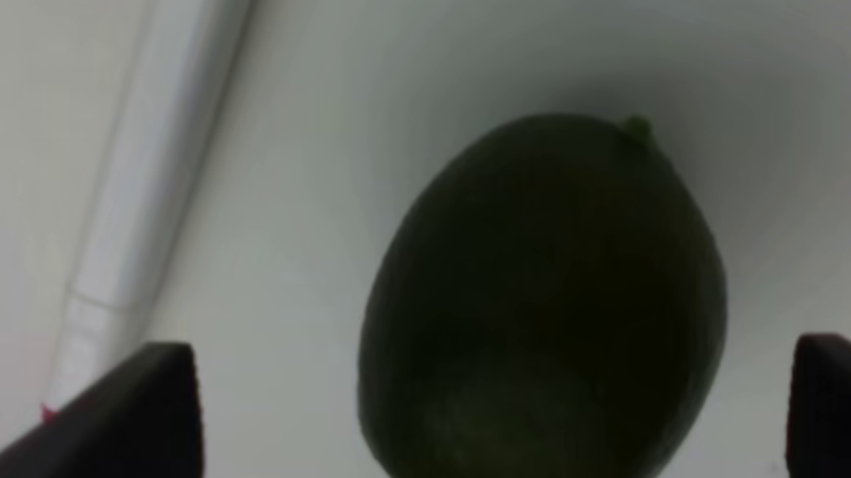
Operator: Verify: TCP axis passes within 40mm of the marker at [167, 119].
Options: No | Yes
Robot: No
Operator: The marker at [167, 119] — how far ahead of the fingertips along the approach axis?
Options: 32mm | 50mm | 124mm | 79mm
Robot: 79mm
Operator: What forward advance puts the fingertips level with the lime at [543, 310]?
Robot: 12mm
